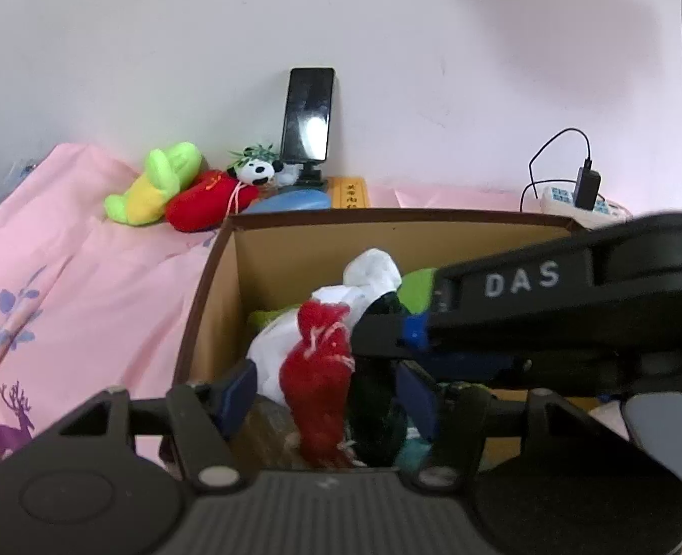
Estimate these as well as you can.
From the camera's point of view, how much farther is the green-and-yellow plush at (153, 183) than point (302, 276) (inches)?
Approx. 6.1 inches
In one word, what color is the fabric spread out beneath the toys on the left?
Pink
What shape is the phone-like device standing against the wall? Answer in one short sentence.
It is a thin, flat rectangle.
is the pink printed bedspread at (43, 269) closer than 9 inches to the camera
No
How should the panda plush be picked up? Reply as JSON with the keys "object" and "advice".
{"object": "panda plush", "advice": "Grip it gently around its soft body and avoid pulling on any loose parts."}
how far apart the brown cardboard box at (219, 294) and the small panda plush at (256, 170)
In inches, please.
Approx. 13.2 inches
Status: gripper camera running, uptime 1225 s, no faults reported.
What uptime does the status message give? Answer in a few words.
1225 s
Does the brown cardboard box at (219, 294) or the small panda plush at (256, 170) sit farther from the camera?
The small panda plush
